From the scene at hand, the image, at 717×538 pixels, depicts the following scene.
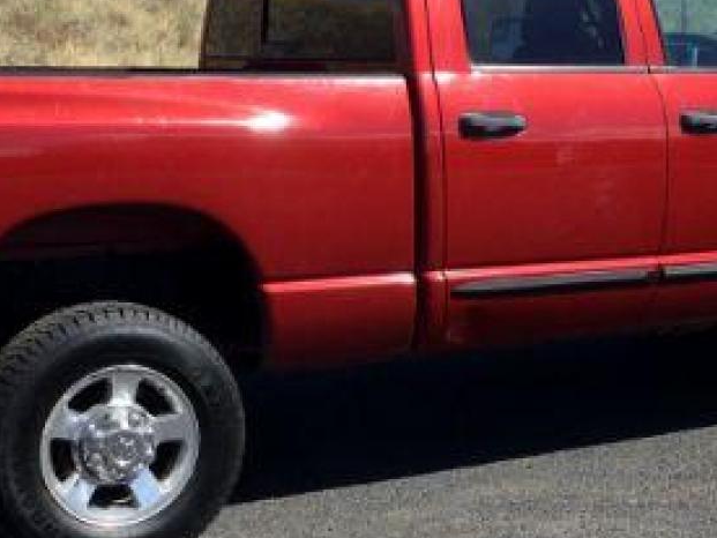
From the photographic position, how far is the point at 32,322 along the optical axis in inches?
171

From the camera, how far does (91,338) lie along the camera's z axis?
4.05 meters

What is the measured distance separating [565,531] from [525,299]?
78cm

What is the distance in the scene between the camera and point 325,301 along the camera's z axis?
4425mm

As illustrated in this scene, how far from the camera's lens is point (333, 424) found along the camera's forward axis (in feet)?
19.1

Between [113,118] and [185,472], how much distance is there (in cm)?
106

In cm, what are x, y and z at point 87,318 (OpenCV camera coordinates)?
(-78, 14, 410)

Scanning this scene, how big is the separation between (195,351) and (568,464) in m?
1.65

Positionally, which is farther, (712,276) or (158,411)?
(712,276)

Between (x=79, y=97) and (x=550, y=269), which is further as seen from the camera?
(x=550, y=269)

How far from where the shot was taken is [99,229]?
14.1 ft

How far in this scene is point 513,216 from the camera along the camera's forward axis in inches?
182

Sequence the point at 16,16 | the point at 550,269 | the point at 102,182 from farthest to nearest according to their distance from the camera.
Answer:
the point at 16,16
the point at 550,269
the point at 102,182

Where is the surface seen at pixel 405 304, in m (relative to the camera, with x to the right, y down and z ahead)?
(0.15, 0.11, 4.54)

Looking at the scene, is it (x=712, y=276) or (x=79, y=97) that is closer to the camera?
(x=79, y=97)

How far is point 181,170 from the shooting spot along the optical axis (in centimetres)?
413

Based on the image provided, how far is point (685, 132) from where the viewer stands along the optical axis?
194 inches

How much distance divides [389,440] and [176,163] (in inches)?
72.7

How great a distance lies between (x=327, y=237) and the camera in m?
4.38

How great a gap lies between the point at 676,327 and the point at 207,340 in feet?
5.80

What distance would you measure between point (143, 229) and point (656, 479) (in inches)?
79.1

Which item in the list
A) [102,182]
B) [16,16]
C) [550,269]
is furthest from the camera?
[16,16]

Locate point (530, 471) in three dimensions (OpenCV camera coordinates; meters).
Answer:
(0.62, 0.73, 5.09)
